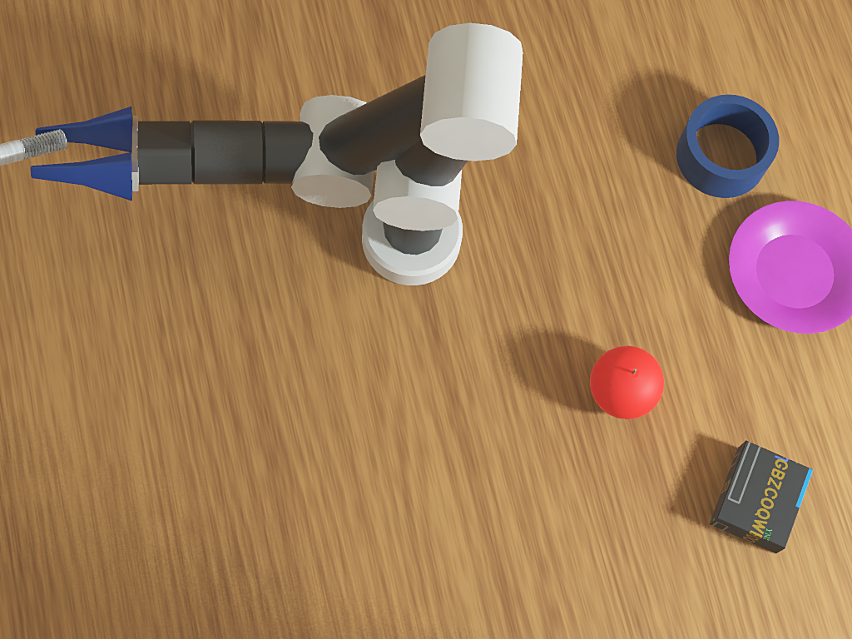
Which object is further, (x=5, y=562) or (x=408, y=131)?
(x=5, y=562)

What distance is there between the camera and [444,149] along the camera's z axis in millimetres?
1149

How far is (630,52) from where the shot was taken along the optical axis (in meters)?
1.536

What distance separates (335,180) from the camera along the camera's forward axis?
1334 mm

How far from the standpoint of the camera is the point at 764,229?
4.806ft

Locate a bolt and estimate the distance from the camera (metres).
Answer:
(32,146), 1.322 metres

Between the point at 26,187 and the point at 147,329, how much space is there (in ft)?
0.660

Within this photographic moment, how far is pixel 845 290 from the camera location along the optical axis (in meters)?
1.447

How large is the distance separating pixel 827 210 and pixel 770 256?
7.7 centimetres

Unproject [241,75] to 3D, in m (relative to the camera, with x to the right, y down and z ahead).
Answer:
(-0.196, -0.260, 1.502)

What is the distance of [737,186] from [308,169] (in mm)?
452

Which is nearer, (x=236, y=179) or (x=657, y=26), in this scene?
(x=236, y=179)

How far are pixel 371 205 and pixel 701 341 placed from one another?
0.362 metres

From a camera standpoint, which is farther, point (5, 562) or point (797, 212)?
point (797, 212)

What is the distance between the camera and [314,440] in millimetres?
1378

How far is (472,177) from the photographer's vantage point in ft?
4.848

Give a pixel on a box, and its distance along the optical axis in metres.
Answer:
(761, 497), 1.352 metres

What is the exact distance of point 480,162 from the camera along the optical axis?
148.4 centimetres

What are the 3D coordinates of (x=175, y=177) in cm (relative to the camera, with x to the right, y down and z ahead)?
(-23.6, -13.3, 132.6)
